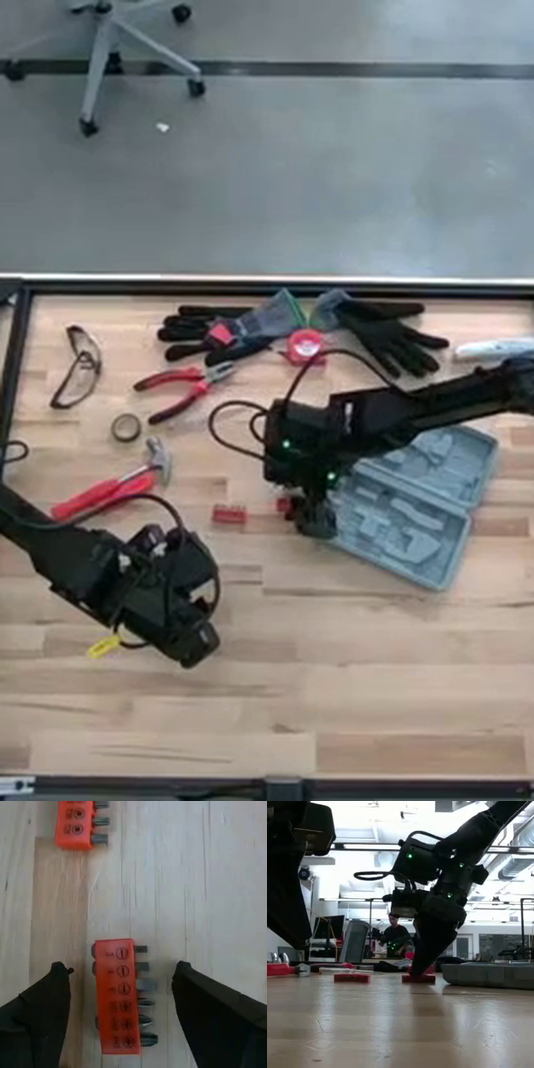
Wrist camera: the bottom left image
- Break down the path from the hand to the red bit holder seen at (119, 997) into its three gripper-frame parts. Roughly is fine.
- Left by 0 cm / down by 0 cm / back by 1 cm.
